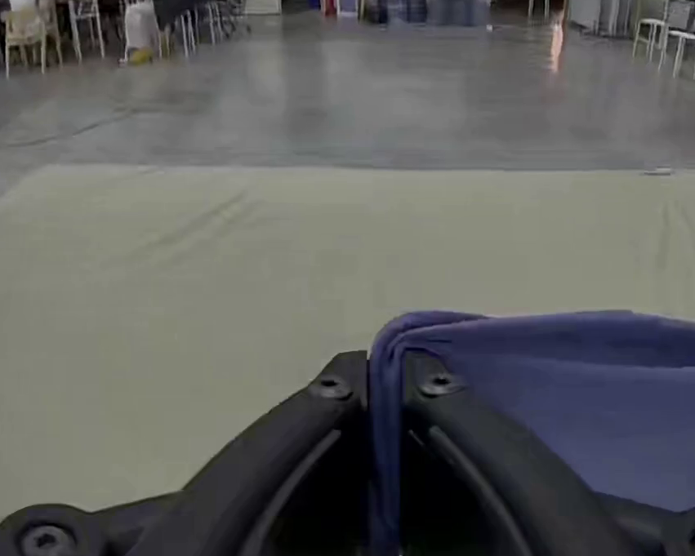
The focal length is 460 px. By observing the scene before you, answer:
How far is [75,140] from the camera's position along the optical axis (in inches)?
100.16

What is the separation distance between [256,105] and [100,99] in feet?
4.399

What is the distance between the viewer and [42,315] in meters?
0.694

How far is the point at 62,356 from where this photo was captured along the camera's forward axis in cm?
63.3

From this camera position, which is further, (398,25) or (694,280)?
(398,25)

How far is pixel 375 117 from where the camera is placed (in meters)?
2.869

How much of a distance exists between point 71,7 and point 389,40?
3.583m

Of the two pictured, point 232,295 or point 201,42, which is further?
point 201,42

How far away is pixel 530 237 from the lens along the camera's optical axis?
0.857m

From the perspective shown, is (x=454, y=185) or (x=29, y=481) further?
(x=454, y=185)

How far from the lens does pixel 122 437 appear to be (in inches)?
21.36

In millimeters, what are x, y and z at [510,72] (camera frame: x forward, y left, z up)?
(3716, -1489, 1806)

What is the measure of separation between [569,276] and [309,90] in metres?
2.959

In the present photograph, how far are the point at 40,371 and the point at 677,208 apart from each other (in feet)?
4.218

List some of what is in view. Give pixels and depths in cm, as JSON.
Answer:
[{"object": "bed", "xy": [138, 285], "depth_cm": 76.4}]

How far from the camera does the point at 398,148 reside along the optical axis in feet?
8.224

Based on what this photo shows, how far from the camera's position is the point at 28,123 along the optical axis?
9.092 ft

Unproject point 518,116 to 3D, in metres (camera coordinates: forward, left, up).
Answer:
(2.907, -1.182, 1.073)
